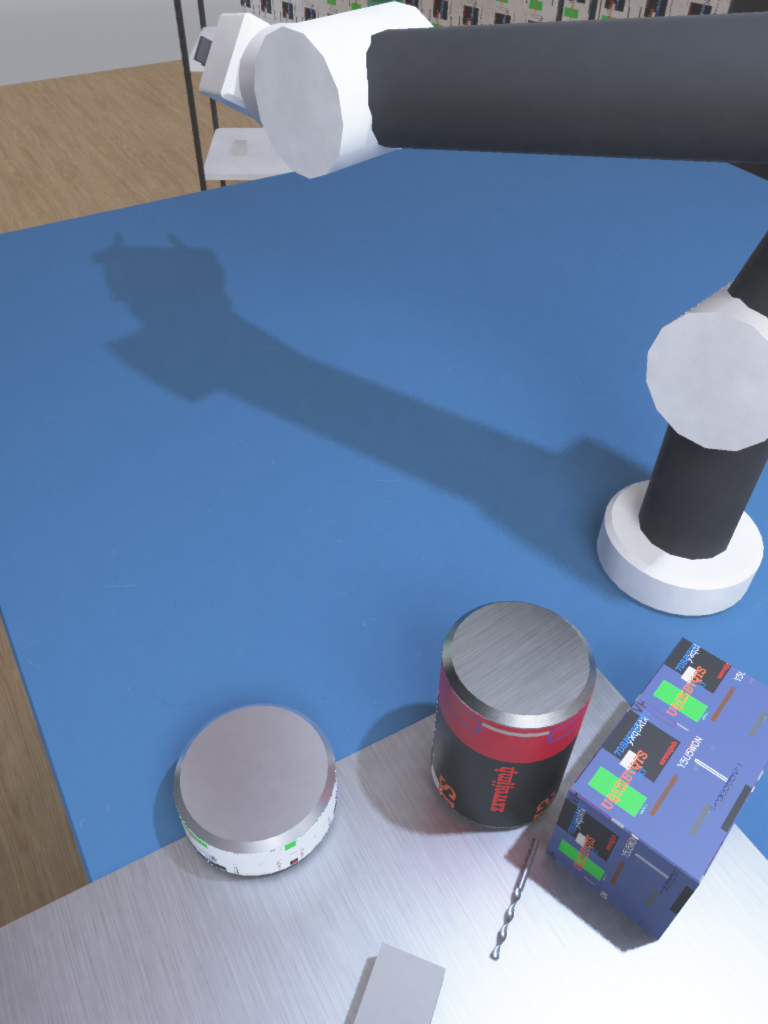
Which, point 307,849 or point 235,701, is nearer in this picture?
point 307,849

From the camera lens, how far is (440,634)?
1.748 feet

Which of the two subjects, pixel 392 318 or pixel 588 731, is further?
pixel 392 318

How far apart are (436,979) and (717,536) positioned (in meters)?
0.32

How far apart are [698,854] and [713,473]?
22.5cm

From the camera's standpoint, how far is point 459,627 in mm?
398

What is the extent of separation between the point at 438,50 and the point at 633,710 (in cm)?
36.2

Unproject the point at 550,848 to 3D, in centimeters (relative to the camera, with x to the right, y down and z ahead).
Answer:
(8.7, 17.6, 42.2)

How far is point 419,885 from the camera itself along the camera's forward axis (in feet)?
1.36

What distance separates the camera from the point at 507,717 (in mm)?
364

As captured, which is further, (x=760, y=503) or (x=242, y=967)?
(x=760, y=503)

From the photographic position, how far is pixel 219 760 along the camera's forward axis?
0.43 meters

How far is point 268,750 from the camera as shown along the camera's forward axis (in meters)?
0.43

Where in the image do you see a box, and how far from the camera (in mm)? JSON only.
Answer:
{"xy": [666, 787], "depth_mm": 379}

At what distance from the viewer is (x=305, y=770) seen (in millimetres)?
423

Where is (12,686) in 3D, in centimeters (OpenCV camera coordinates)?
(-67.8, 31.8, 147.0)

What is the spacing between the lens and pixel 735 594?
0.54 m

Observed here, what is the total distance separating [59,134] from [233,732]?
12.086 ft
